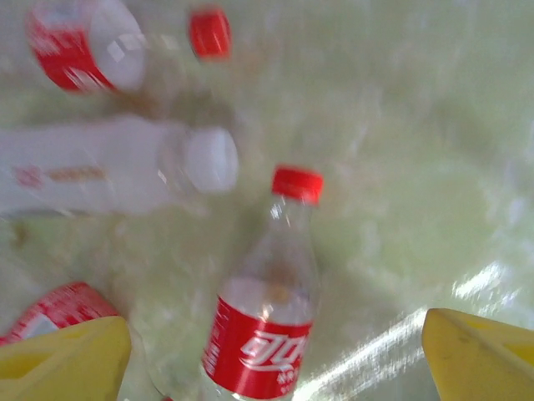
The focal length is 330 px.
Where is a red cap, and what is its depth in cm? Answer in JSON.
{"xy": [295, 183], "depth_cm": 18.8}
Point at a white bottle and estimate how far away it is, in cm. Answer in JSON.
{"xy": [128, 163], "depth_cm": 19.4}
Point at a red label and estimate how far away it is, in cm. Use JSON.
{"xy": [253, 355], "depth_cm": 17.5}
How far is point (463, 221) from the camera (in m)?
0.201
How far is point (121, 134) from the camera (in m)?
0.203
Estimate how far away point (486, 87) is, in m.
0.196
